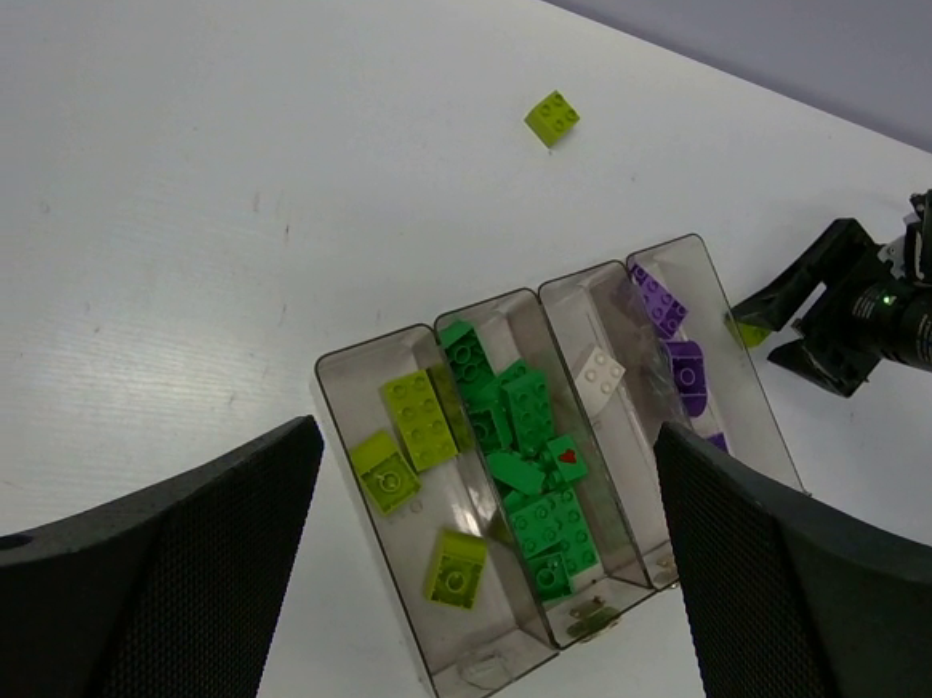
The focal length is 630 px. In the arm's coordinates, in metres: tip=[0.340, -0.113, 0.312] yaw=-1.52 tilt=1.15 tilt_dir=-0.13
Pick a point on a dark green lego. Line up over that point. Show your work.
Dark green lego: pixel (529, 405)
Going straight down, the gripper lands at: (338, 474)
Error right in the image ≈ 0.123 m
Error up in the image ≈ 0.050 m
Image right, in the arm's axes = (cos(yaw), sin(yaw)) = (cos(-1.52), sin(-1.52)) = (0.051, -0.999)
Image up, in the arm's axes = (-sin(yaw), cos(yaw)) = (0.999, 0.051)
Move = error right × image right + error up × image up = 0.123 × (0.051, -0.999) + 0.050 × (0.999, 0.051) = (0.056, -0.120) m
Goal = tip + move = (0.340, -0.113) + (0.056, -0.120) = (0.396, -0.233) m
Distance to move = √(0.056² + (-0.120)²) = 0.132 m
Lined up already (within 0.02 m)? 0.132 ≥ 0.02, so no
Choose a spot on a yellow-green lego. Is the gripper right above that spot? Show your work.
Yellow-green lego: pixel (553, 117)
Going straight down, the gripper lands at: (338, 474)
Error right in the image ≈ 0.145 m
Error up in the image ≈ 0.289 m
Image right, in the arm's axes = (cos(yaw), sin(yaw)) = (cos(-1.52), sin(-1.52)) = (0.051, -0.999)
Image up, in the arm's axes = (-sin(yaw), cos(yaw)) = (0.999, 0.051)
Move = error right × image right + error up × image up = 0.145 × (0.051, -0.999) + 0.289 × (0.999, 0.051) = (0.296, -0.130) m
Goal = tip + move = (0.340, -0.113) + (0.296, -0.130) = (0.636, -0.243) m
Distance to move = √(0.296² + (-0.130)²) = 0.323 m
Lined up (within 0.02 m)? 0.323 ≥ 0.02, so no
